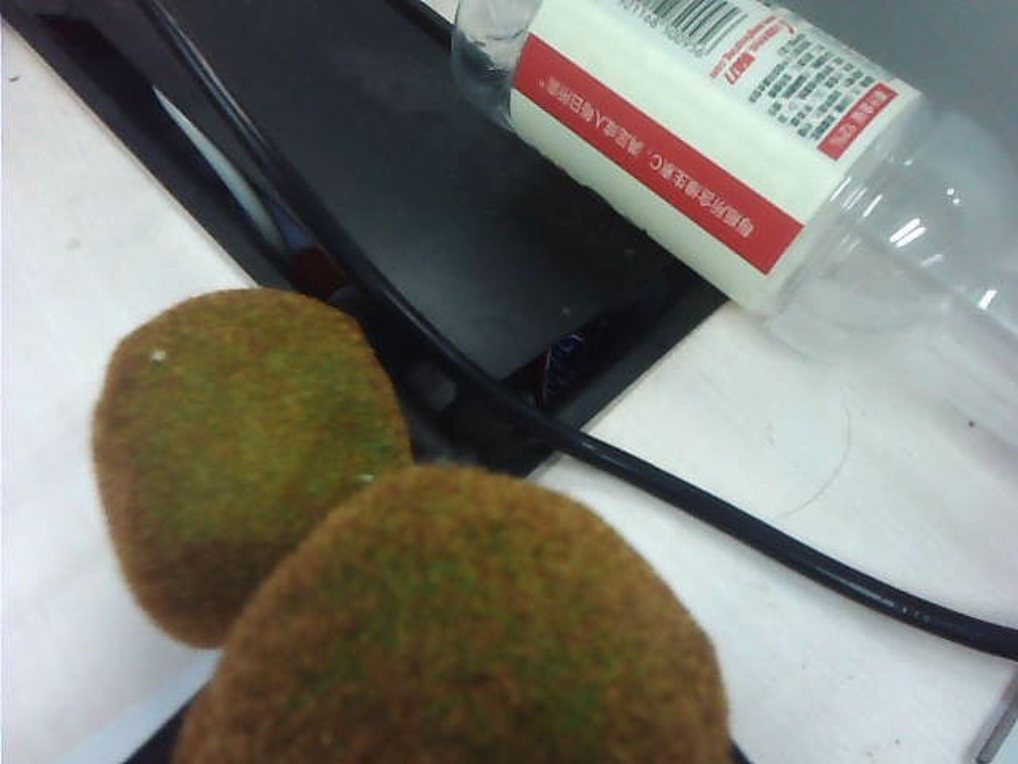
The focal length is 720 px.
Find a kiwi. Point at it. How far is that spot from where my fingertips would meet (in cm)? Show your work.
Where the fingertips would meet: pixel (450, 661), depth: about 9.6 cm
Kiwi: pixel (248, 414), depth: about 13.1 cm
Ahead = object depth - fingertip depth = 13.1 - 9.6 = 3.5 cm
Right of the fingertips: about -4.0 cm
Down from the fingertips: about -3.1 cm
Total distance = sqrt(ahead^2 + right^2 + down^2) = sqrt(3.5^2 + (-4.0)^2 + (-3.1)^2) = 6.2 cm
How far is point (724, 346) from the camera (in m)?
0.20
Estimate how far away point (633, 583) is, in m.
0.07
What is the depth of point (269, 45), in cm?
24.0
